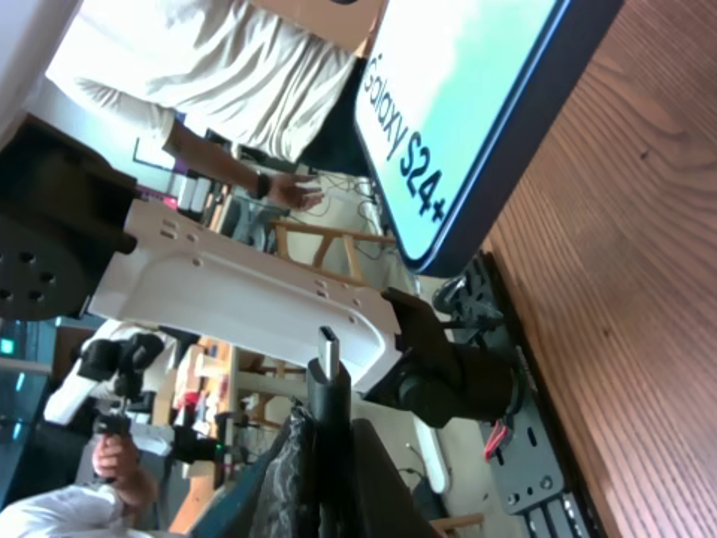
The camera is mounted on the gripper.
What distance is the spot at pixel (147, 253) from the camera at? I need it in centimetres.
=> Looks like 25.2 centimetres.
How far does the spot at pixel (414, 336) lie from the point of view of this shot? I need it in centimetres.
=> Approximately 35.2 centimetres.
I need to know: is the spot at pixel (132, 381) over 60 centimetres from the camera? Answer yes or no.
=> yes
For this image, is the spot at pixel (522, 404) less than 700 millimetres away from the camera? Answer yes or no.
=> yes
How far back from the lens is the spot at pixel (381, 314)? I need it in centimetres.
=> The depth is 34.5 centimetres.
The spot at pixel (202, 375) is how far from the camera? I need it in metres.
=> The depth is 1.766 metres.
